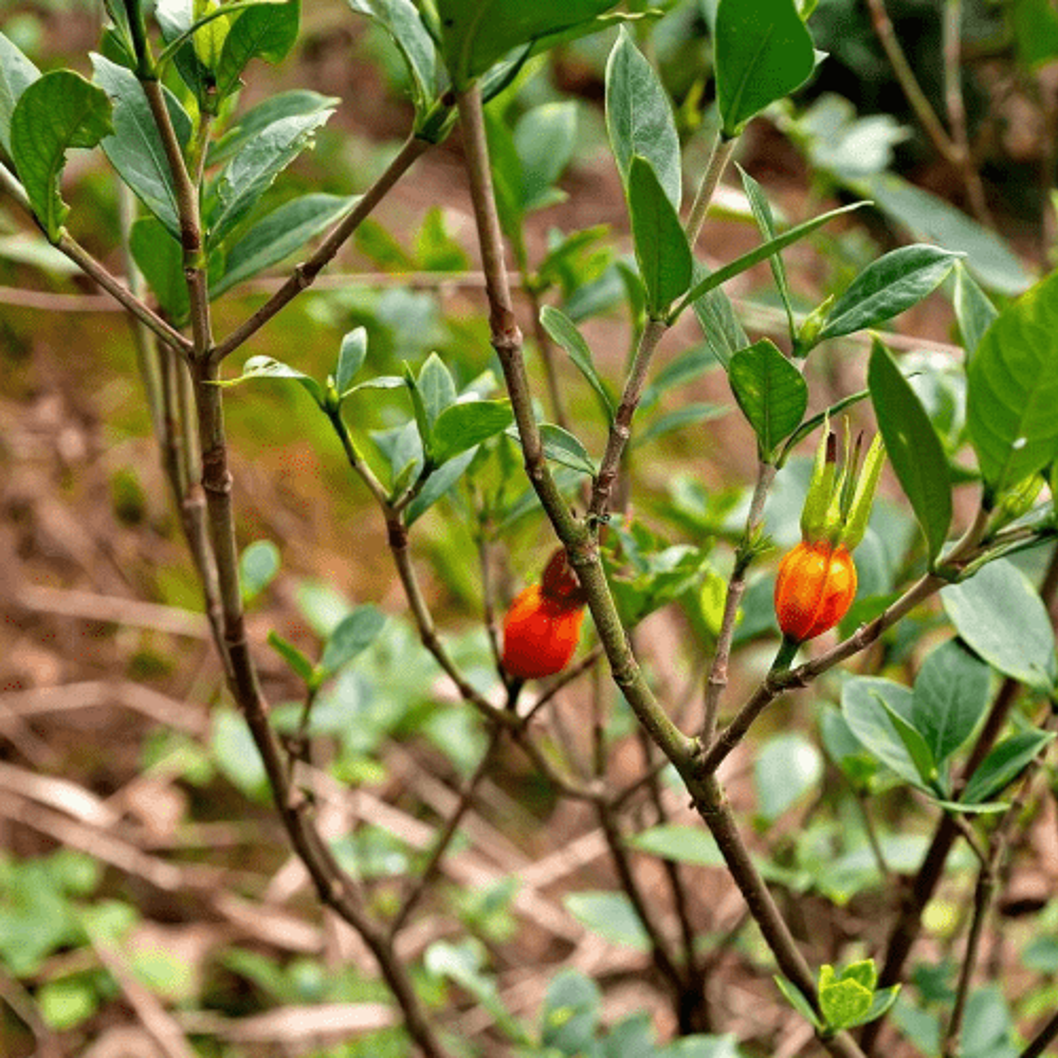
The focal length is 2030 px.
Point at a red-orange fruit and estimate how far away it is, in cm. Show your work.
Pixel: (813, 589)
Edges: (790, 637), (832, 546)
Span in the image = √((832 - 790)² + (637 - 546)²) = 100 px
Physical span ≈ 2.1 cm
Distance from the camera = focal length · physical span / span in the image = 2030 · 2.1 / 100 = 42.6 cm
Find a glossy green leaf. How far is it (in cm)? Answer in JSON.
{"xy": [1040, 375], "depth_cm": 36.2}
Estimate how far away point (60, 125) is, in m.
0.423
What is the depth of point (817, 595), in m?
0.414
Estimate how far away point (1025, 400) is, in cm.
36.6
